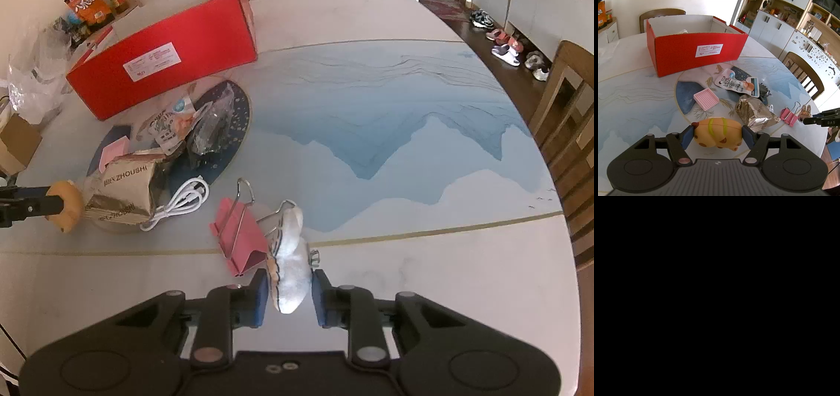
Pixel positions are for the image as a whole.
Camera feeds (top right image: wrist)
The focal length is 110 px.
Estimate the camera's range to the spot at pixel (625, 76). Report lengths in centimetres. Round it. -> roughly 23 cm
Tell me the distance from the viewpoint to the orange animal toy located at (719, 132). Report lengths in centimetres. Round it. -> roughly 13 cm
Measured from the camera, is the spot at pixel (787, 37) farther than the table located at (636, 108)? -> yep
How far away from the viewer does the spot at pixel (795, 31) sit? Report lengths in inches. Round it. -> roughly 54 in
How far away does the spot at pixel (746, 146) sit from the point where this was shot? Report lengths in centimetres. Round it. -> roughly 20 cm
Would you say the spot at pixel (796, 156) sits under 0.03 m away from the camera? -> nope
